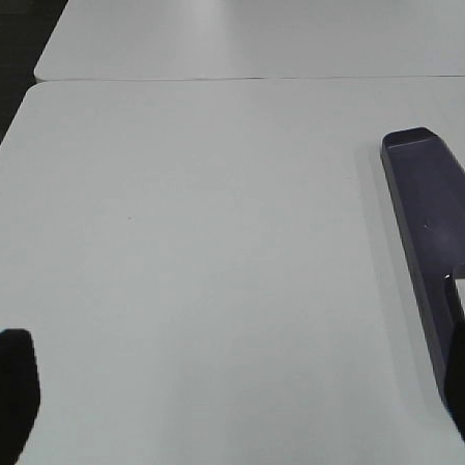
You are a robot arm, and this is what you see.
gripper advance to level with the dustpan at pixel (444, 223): 35 centimetres
